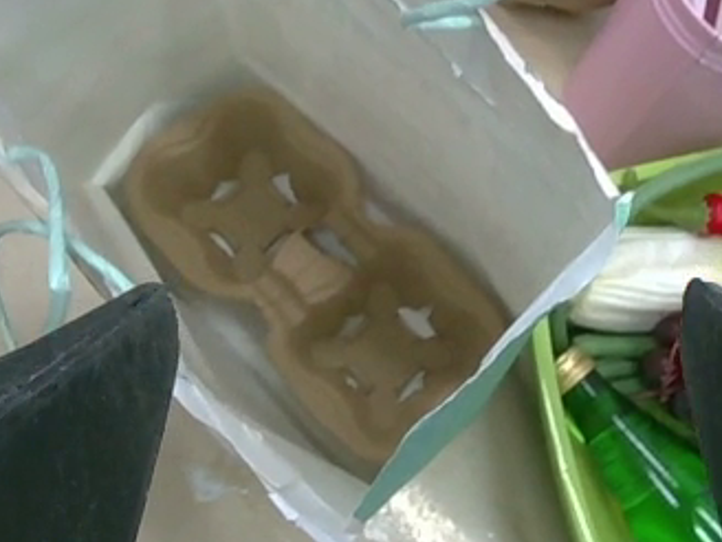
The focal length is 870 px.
closest to cam between the point at (159, 302) and the point at (197, 426)?
point at (159, 302)
How far apart, point to point, are the point at (340, 313) and the point at (287, 413)? Report lengths in mm. Leave out the unit.
60
Estimate the true distance between the point at (159, 302) and the point at (210, 239). Report lengths in mm. Leave out the unit.
330
Say the depth of the point at (139, 133). Report lengths in mm. Leave out the unit.
445
What distance separates the point at (287, 413) from the camera? Report lengths in mm. Leave out the unit.
467
Depth estimate for the point at (210, 239), please. Report lengths in mm. Leave out the unit.
469
What is the direct line distance between the point at (197, 426) and the point at (139, 133)? Report lengths in mm. Leave out the unit.
153
What distance separates the point at (597, 51) from the camera? Report lengths in mm. Leave out the unit.
485
